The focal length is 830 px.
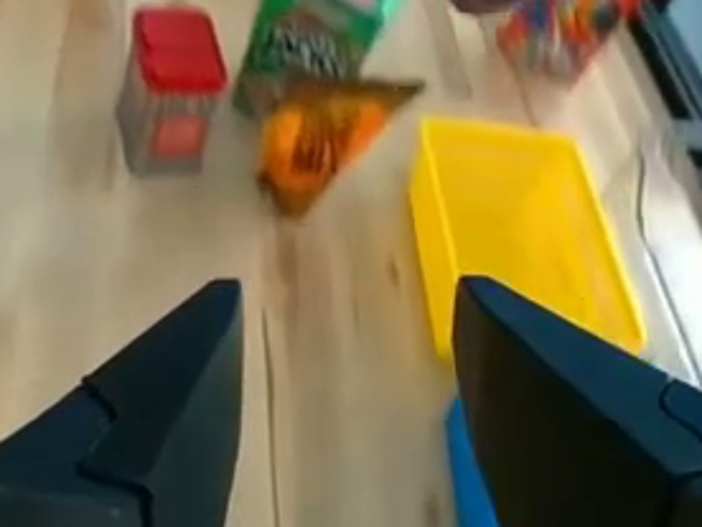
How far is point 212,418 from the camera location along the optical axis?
84 millimetres

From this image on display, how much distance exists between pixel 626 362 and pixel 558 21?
1.980 feet

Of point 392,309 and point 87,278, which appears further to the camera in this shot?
point 392,309

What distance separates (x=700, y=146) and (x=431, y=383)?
0.34m

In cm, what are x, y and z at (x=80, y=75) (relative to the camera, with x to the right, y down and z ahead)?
(-17.7, -12.3, 52.1)

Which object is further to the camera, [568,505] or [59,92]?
[59,92]

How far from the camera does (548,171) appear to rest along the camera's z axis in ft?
1.83

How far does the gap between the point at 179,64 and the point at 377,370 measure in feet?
0.66

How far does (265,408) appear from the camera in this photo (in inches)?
17.27

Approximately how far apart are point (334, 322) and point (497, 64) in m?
0.30

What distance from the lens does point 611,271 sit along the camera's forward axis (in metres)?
0.50

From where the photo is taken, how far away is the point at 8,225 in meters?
0.45

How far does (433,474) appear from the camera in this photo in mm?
450

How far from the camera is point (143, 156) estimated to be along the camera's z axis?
479mm

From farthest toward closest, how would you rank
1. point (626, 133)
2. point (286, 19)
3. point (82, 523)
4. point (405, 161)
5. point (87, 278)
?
point (626, 133)
point (405, 161)
point (286, 19)
point (87, 278)
point (82, 523)

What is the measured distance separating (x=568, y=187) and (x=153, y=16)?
0.925 feet

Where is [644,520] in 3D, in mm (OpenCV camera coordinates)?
(22, 19, 67)

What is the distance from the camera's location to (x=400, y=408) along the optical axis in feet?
1.53

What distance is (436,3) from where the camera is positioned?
2.260 ft

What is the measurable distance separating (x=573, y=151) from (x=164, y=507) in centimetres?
51.3

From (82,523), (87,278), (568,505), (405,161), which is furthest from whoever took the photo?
(405,161)

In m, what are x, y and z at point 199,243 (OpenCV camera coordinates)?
(-0.089, -0.012, 0.481)

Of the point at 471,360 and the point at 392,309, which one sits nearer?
the point at 471,360
